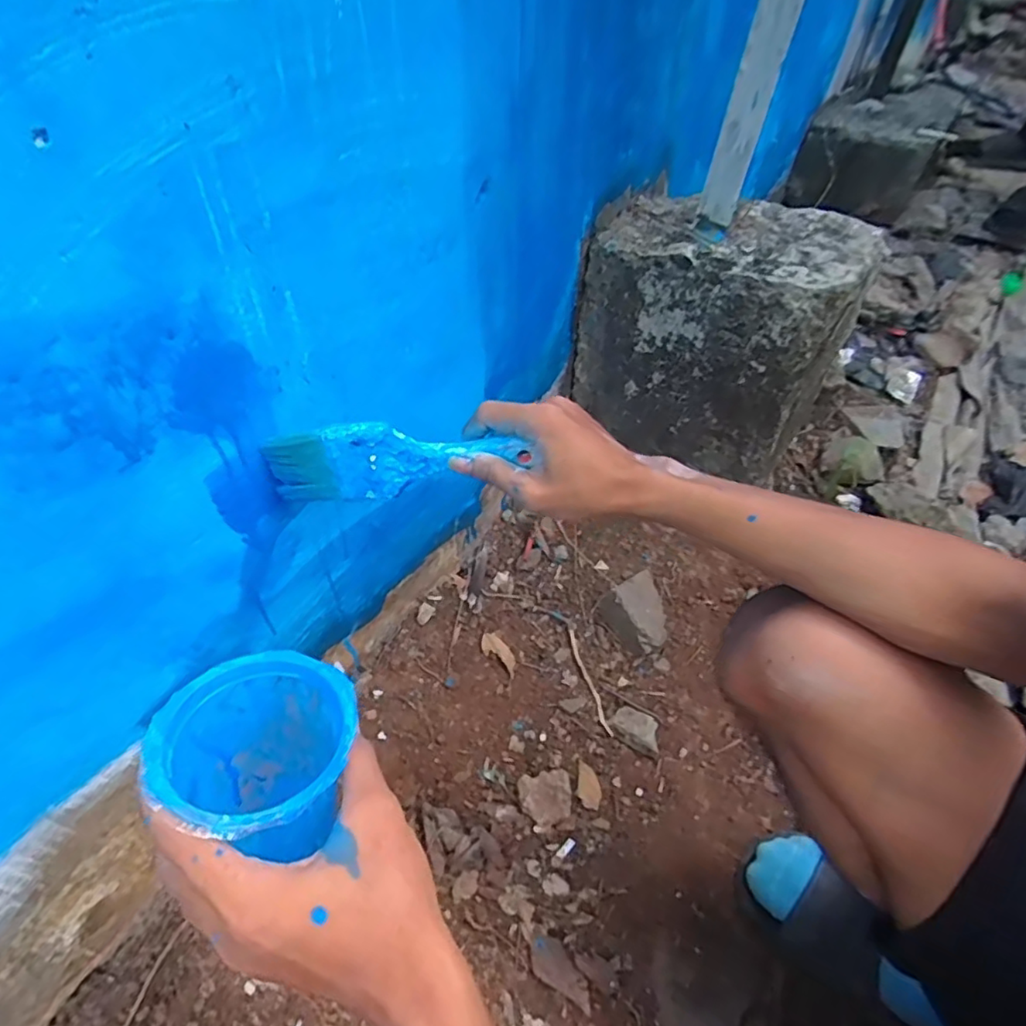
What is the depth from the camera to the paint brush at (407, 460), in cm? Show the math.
Edges: (268, 468), (536, 450)
Actual size across the view ≈ 19.2 cm
Size in pixels = √((536 − 268)² + (468 − 450)²) = 269 px
Focal length ≈ 610 px
Distance from the camera = focal length × actual size ÷ size in pixels = 610 × 19.2 ÷ 269 = 43.5 cm
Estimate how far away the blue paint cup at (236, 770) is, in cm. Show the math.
Edges: (141, 742), (354, 740)
Actual size across the view ≈ 11.5 cm
Size in pixels = √((354 − 141)² + (742 − 740)²) = 213 px
Distance from the camera = focal length × actual size ÷ size in pixels = 610 × 11.5 ÷ 213 = 32.9 cm
